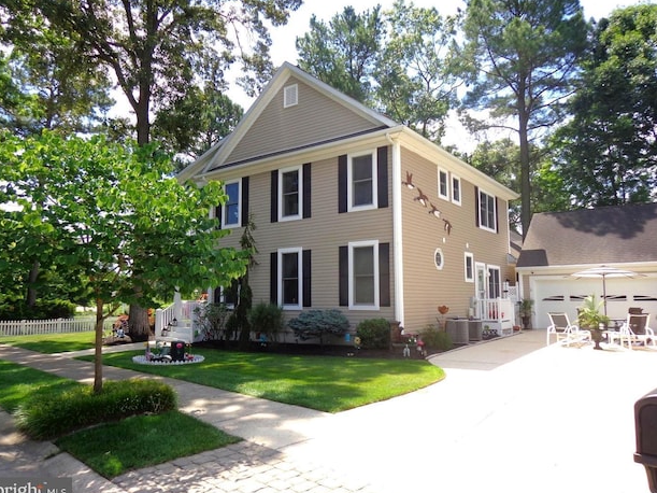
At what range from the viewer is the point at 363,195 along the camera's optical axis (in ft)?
42.2

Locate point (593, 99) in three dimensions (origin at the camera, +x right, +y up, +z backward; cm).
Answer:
(1527, 847, -2593)

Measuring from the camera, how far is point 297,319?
12.2 metres

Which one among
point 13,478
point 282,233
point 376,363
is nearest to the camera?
point 13,478

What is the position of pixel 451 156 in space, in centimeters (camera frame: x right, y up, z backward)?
(389, 285, -1430)

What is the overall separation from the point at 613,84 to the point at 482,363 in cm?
2400

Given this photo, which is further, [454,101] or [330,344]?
[454,101]

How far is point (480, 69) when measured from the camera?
28.0 metres

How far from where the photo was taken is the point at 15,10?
12.2 m

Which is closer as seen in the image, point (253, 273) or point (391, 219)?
point (391, 219)

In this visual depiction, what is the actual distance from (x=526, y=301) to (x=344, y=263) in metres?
9.20

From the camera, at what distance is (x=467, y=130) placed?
30.1 metres

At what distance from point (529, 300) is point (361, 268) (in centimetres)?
894

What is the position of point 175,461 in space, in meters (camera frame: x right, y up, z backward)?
(-1.39, -1.95, -4.12)

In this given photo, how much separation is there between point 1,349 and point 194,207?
11.8 metres

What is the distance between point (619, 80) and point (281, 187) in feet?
74.2

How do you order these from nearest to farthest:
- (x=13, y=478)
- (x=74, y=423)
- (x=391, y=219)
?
(x=13, y=478) < (x=74, y=423) < (x=391, y=219)

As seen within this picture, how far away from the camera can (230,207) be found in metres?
15.8

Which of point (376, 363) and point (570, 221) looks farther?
point (570, 221)

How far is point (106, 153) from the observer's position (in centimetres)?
534

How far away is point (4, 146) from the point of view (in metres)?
4.85

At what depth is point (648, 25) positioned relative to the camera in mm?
26917

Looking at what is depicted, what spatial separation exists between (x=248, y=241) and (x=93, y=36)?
27.7ft
